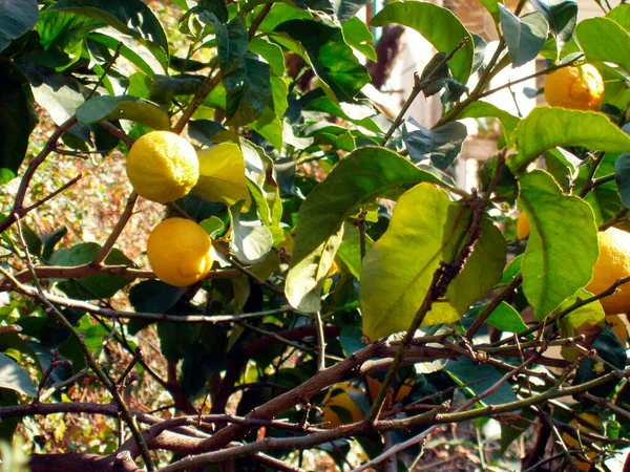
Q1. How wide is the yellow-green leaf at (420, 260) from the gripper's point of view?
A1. 9.0 centimeters

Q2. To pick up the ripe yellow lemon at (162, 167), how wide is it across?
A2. 6.5 centimeters

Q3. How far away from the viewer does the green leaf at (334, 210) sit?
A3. 89.0 centimeters

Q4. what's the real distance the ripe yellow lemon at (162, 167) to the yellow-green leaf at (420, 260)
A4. 24.1 centimeters

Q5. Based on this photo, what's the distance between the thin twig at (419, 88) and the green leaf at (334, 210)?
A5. 26.6 centimeters

